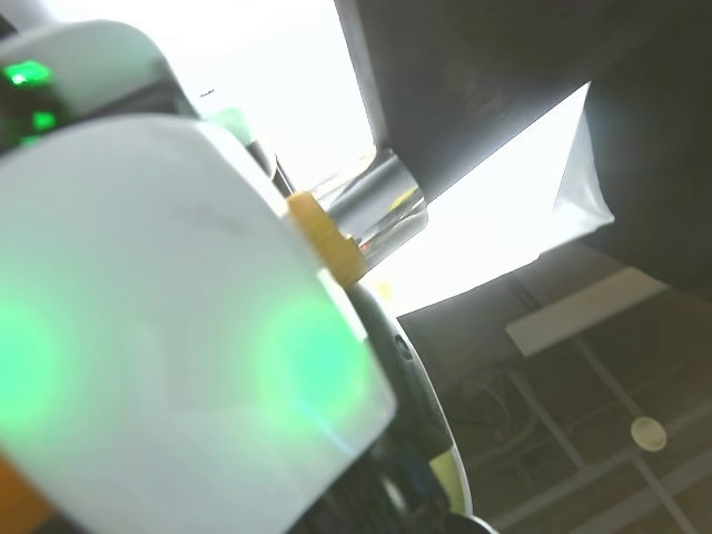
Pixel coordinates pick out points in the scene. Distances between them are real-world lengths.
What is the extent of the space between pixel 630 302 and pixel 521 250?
60.90 inches

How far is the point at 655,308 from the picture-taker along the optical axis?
190.8 centimetres

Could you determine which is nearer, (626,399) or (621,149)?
(621,149)

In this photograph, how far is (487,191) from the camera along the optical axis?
0.59 meters

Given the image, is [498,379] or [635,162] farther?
[498,379]

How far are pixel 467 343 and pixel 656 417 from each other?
3.162ft

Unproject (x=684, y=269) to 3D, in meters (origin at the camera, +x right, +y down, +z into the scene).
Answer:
(0.683, -0.066, 0.778)

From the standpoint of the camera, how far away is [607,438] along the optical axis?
175.7cm

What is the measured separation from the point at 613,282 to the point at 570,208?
1.56 meters

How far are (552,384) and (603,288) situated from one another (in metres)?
0.58

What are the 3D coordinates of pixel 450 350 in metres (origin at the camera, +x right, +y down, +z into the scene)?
(0.437, 0.282, 2.046)

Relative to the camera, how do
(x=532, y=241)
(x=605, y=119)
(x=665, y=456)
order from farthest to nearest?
(x=665, y=456)
(x=532, y=241)
(x=605, y=119)

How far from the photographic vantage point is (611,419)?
5.850 feet

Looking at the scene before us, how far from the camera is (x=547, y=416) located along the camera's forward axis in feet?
6.13

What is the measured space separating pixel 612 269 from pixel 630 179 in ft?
5.32

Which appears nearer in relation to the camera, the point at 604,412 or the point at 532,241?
the point at 532,241

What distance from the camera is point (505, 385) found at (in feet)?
6.42

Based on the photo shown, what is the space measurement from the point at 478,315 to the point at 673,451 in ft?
3.59

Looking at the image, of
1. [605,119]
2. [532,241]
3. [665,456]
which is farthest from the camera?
[665,456]

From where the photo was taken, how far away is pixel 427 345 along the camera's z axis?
6.769 feet

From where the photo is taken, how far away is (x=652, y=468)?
1.66 meters

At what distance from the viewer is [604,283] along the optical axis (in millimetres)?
1937

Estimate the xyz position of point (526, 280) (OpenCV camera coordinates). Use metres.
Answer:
(0.869, -0.106, 2.048)
